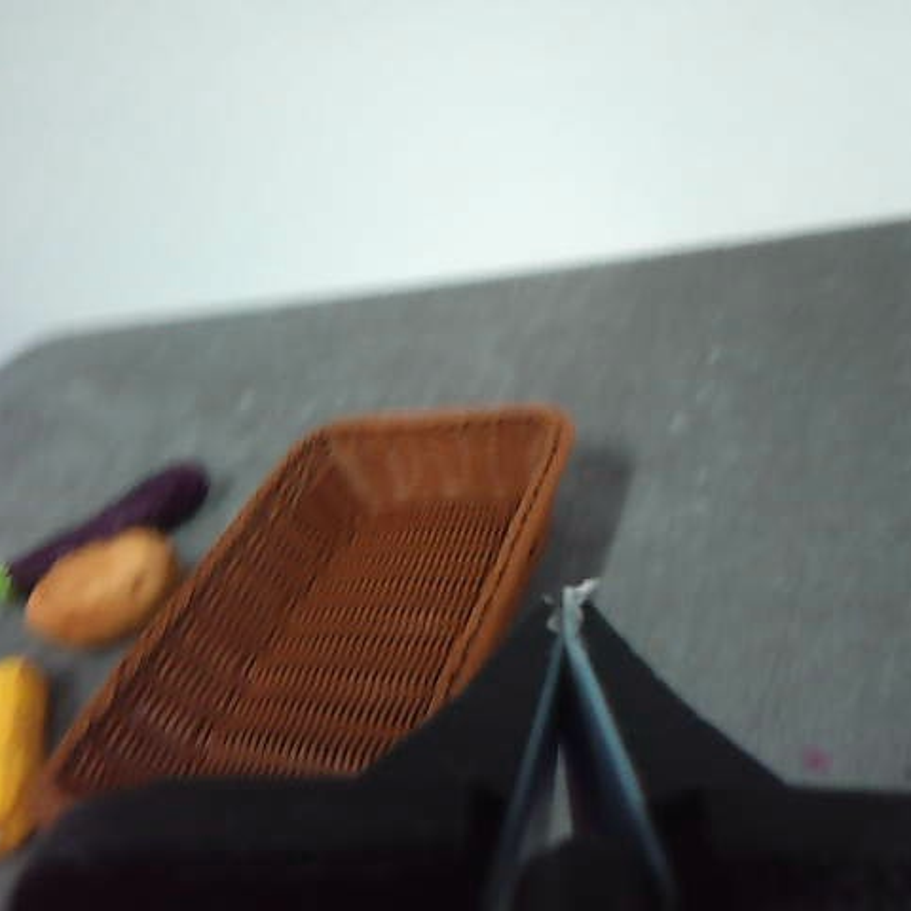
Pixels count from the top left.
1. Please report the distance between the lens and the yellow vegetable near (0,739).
Roughly 44.7 cm
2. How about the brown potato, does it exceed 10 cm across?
No
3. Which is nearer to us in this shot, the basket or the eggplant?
The basket
